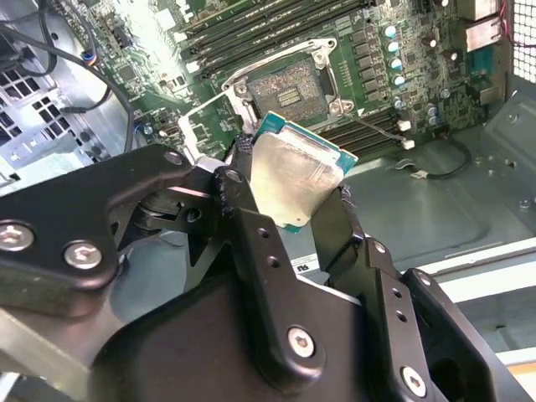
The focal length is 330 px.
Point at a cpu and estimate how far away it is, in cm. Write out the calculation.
Location: (296, 168)
Edges: (251, 155), (326, 195)
Size in the image = √((326 - 251)² + (195 - 155)²) = 85 px
Real size ≈ 3.9 cm
Depth = focal length × real size / size in the image = 330 × 3.9 / 85 = 15.1 cm
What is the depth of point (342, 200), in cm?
14.3
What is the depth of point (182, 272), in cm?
31.4
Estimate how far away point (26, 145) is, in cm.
26.6
